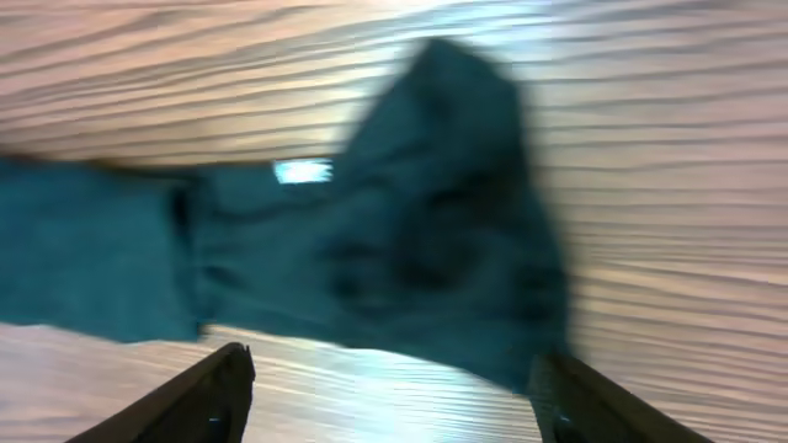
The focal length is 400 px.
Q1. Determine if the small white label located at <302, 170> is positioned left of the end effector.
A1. yes

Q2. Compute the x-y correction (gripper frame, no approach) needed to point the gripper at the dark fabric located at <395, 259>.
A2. 0.1 inches to the right, then 1.5 inches down

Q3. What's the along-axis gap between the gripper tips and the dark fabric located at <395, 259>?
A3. ~4.6 inches

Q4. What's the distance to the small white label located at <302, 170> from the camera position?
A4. ~8.6 inches

